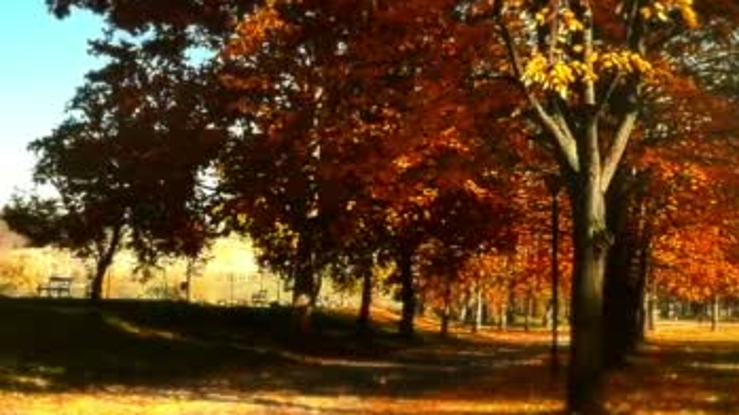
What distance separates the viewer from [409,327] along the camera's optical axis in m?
41.7

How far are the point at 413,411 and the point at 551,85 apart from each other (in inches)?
252

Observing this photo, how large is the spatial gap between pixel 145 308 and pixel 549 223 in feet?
47.5

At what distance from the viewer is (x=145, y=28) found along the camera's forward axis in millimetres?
29779

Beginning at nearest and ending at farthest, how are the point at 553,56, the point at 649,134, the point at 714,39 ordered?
the point at 553,56 < the point at 714,39 < the point at 649,134

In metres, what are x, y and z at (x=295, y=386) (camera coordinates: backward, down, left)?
(-20.57, 3.69, 1.53)

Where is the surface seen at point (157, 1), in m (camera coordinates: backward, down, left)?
(-28.55, -5.87, 6.03)

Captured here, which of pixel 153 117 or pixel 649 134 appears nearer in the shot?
pixel 649 134

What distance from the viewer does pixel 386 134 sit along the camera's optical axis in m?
20.7

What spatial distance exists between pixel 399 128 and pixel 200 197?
39.8 ft

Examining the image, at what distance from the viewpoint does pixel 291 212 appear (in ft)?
92.6

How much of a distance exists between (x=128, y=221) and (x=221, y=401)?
16.2m

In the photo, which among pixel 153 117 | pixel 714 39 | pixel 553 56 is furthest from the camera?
pixel 153 117

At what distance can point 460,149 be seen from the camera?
20.7m

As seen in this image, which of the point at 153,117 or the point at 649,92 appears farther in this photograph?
the point at 153,117

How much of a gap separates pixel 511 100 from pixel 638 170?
8614 millimetres

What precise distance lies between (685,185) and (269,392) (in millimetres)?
12838

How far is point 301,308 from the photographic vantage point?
3237cm

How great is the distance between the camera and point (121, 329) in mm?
26934

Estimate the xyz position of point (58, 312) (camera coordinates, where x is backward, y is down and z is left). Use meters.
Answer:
(-27.30, 2.86, 8.50)

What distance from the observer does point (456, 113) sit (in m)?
17.9

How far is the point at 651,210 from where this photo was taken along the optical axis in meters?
29.2

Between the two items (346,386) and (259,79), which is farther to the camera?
(259,79)
